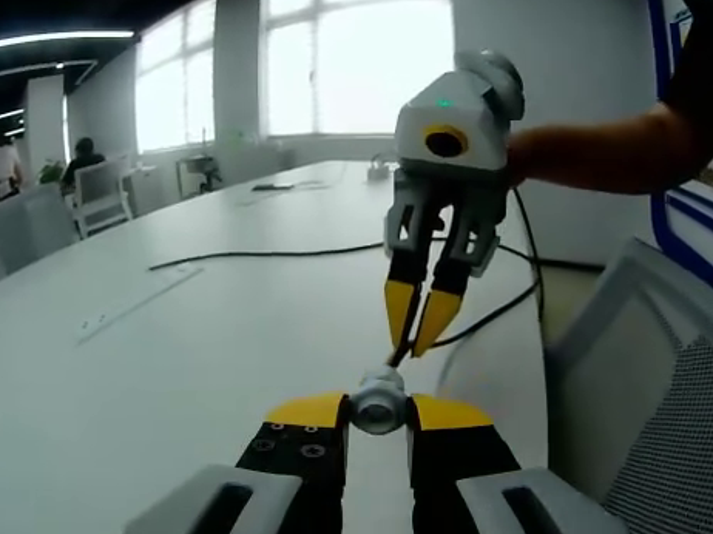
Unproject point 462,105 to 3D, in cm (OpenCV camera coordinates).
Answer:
(5.8, -9.0, 15.9)

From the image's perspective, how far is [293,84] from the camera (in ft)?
8.444

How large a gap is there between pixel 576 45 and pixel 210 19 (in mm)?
3595

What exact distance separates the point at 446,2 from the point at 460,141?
256.4 centimetres

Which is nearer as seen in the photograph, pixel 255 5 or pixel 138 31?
pixel 255 5

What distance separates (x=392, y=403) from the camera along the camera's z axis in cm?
11.3

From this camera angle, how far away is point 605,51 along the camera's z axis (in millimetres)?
1407

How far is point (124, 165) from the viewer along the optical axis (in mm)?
2421

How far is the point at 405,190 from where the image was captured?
23.0 centimetres

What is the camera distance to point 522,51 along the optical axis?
5.607 feet

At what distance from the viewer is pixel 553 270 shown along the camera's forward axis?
2.310 meters

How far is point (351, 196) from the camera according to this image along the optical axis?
1.107m

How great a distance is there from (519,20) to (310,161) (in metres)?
2.097

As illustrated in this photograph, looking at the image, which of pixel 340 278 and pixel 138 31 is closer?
pixel 340 278

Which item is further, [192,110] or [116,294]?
[192,110]

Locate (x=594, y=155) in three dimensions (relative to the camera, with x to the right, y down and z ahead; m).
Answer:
(0.235, -0.108, 0.247)

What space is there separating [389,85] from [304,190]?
1.581 m

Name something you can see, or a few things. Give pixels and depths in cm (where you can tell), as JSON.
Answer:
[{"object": "grey mesh chair", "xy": [695, 432]}, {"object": "gland", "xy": [378, 405], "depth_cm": 11.2}]
